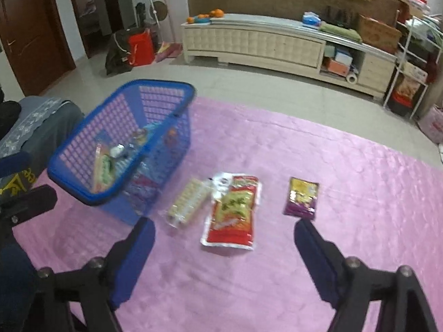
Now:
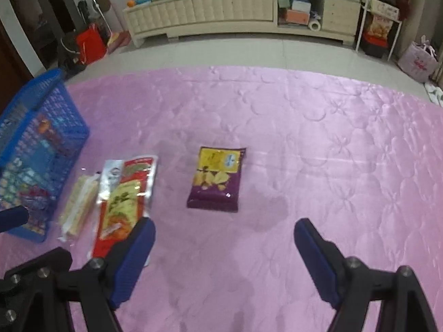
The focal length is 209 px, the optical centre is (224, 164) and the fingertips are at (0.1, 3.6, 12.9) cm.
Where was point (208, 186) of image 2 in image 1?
[299, 203]
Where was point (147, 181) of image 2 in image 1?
[256, 193]
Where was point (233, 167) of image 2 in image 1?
[313, 194]
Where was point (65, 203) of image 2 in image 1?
[175, 198]
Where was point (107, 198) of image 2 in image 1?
[219, 199]
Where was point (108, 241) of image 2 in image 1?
[226, 231]
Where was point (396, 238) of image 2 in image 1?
[397, 250]
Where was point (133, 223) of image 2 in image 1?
[248, 220]
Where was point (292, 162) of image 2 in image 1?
[344, 196]
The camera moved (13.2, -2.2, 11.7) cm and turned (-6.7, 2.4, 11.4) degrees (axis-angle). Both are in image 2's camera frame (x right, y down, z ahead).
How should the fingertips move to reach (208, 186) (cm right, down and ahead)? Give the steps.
Same point in image 1: (299, 203)
Lens distortion: too large to triangulate
Depth ≈ 21.8 cm
Right of the camera = (x - centre x) * depth / focal length = (208 - 224) * 21.8 / 209 = -1.7 cm
Down from the camera = (y - centre y) * depth / focal length = (186 - 164) * 21.8 / 209 = 2.3 cm
Offset = (right, down, depth) - fingertips = (-1.7, 2.3, 21.8) - (0.1, 3.6, 12.9) = (-1.8, -1.3, 8.9) cm
Between the fingers? no
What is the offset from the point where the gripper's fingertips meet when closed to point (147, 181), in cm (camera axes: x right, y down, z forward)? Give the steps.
Same point in image 1: (256, 193)
Lens distortion: small
With the camera's turn undone = (256, 193) rotated by (6.7, -2.4, -11.4) degrees = (250, 163)
Shift in x = 250 - 147 = 103 px
Pixels from centre = 250 - 224 = 26 px
Depth = (focal length * move right - pixels from centre * move ahead) / shift = (209 * 13.2 - 26 * 11.7) / 103 = (2758.8 - 304.2) / 103 = 2454.6 / 103 = 23.8 cm
Right of the camera ≈ -9.3 cm
Down from the camera ≈ 2.1 cm
Offset = (right, down, depth) - fingertips = (-9.3, 2.1, 23.8) - (0.1, 3.6, 12.9) = (-9.4, -1.5, 10.9) cm
Between the fingers? no
